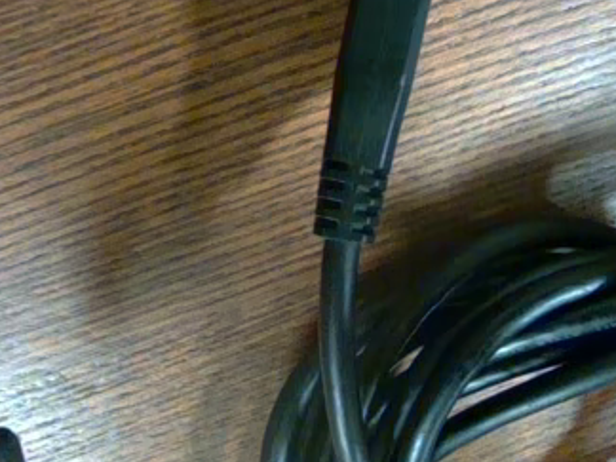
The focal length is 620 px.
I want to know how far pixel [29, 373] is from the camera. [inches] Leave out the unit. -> 4.6
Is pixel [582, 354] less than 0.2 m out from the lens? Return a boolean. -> true
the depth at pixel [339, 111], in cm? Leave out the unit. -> 8.7
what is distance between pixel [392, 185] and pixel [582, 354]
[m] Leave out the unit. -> 0.044
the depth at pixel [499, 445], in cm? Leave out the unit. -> 13.6
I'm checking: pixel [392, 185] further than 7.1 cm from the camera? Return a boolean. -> true
